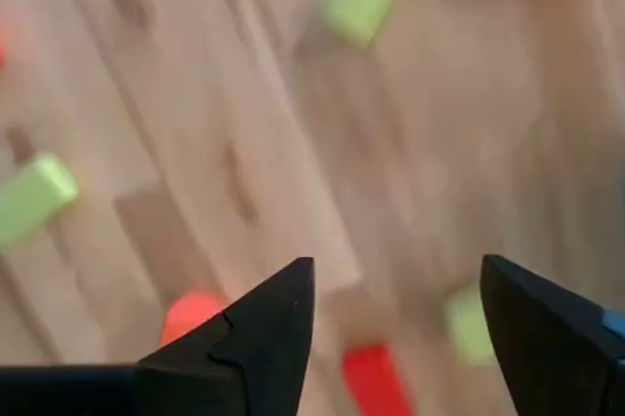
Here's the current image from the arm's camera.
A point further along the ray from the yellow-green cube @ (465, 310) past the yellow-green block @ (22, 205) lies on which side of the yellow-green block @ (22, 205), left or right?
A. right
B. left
B. left
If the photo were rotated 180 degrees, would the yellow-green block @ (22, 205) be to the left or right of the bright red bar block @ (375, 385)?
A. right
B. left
A. right
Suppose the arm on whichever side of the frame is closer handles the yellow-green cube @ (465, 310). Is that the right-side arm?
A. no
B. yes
B. yes
